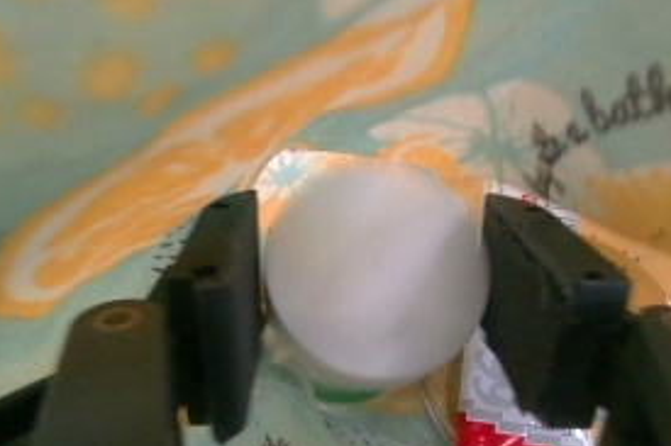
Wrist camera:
Q: Am I right that the white round lid near 374,286 is wider than 3 inches?
A: Nope.
Q: What distance is the white round lid near 374,286 from the camera at?
A: The white round lid near 374,286 has a depth from the camera of 4 inches.
